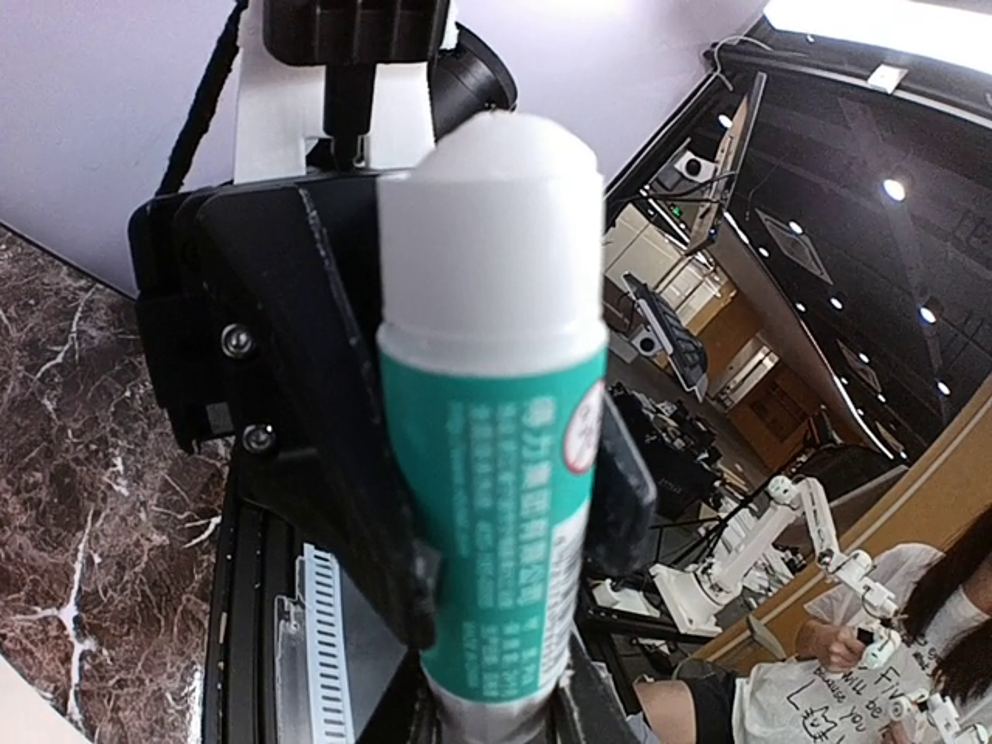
Prompt: Depth to the small white cap seen at (490, 233), please. Roughly is fine.
Response: 42 mm

Prompt: How wide does the small white cap seen at (490, 233) measure? Roughly is fine.
Response: 20 mm

